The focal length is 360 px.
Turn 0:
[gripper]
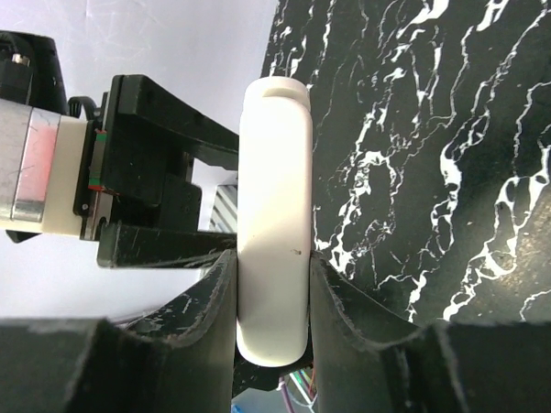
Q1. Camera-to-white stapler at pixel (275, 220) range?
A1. 134 mm.

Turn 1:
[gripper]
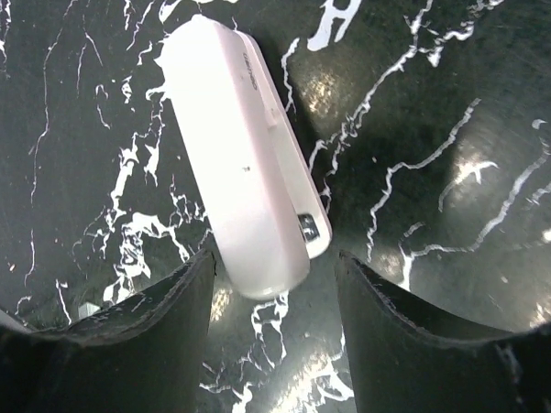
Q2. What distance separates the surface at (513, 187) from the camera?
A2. 140 mm.

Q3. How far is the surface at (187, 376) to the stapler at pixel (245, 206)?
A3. 57 mm.

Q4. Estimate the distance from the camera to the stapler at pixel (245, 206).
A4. 126 mm.

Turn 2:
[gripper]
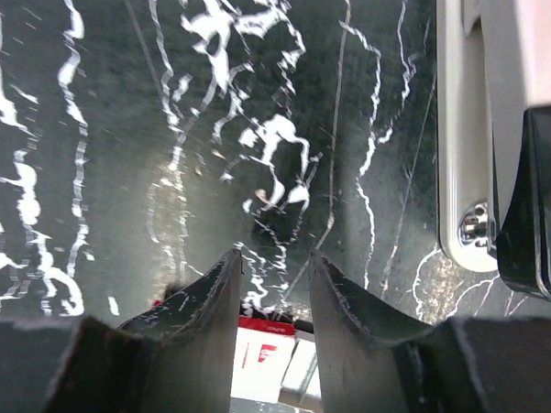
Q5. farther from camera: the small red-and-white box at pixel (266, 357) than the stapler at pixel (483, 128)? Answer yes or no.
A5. Yes.

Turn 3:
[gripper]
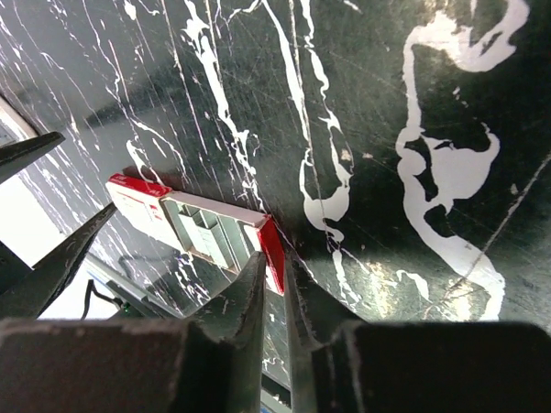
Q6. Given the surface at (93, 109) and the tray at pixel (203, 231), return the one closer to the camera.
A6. The tray at pixel (203, 231).

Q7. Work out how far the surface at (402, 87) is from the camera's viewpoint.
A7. 80 mm.

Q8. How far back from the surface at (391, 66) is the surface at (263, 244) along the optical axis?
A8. 67 mm.

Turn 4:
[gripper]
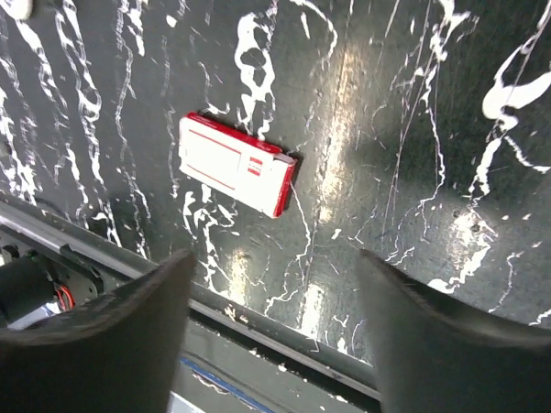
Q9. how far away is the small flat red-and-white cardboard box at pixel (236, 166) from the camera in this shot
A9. 224 mm.

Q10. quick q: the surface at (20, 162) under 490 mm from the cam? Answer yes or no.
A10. Yes.

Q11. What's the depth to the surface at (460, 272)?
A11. 186 mm.

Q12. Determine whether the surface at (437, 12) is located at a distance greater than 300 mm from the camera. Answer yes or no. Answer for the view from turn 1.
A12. No.

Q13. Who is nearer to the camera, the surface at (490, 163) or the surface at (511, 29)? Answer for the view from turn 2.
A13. The surface at (511, 29).

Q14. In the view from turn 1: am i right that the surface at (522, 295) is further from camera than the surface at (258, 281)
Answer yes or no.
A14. Yes.

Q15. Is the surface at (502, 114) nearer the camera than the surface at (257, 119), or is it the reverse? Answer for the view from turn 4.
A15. The surface at (502, 114).

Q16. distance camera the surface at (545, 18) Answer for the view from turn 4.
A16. 135 mm.

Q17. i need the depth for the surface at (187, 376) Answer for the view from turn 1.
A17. 101 mm.

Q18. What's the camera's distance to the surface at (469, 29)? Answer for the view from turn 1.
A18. 130 mm.

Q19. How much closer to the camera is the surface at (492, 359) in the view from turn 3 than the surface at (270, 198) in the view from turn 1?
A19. 94 mm.

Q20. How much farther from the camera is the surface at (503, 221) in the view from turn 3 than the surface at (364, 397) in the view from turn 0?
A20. 25 mm.

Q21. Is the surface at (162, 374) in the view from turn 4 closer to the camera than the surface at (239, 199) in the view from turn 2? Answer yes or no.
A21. Yes.

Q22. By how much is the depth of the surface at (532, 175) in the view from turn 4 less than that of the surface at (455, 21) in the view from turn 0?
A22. 123 mm.

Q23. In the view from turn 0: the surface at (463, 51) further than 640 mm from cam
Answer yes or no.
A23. No.

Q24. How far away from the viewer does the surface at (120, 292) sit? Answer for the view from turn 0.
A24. 666 mm.

